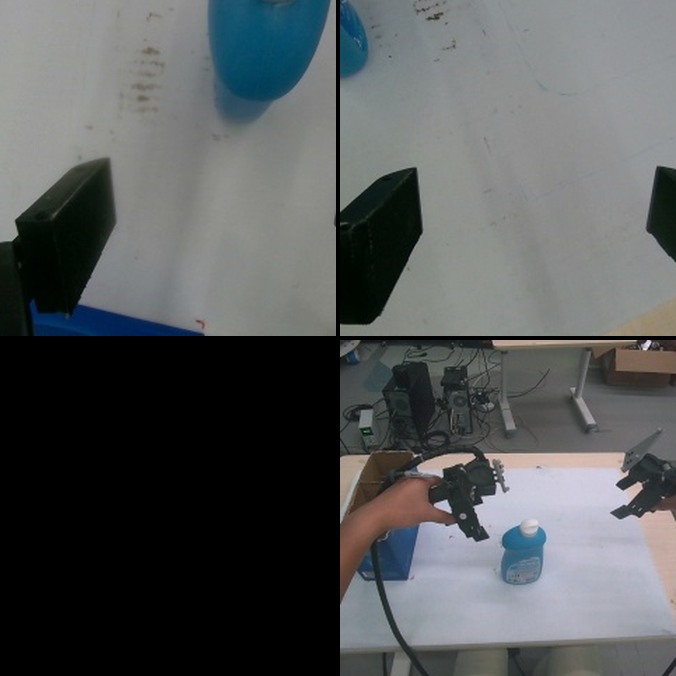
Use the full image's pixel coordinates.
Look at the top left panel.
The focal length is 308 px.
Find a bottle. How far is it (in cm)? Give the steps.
Pixel: (267, 46)
Endpoints: (212, 49), (315, 49)
Size in pixels = 315 − 212 = 103 px
Physical size ≈ 4.7 cm
Depth = focal length × physical size ÷ size in pixels = 308 × 4.7 ÷ 103 = 14.1 cm
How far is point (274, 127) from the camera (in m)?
0.29
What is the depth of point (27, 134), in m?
0.31
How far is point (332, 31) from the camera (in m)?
0.28
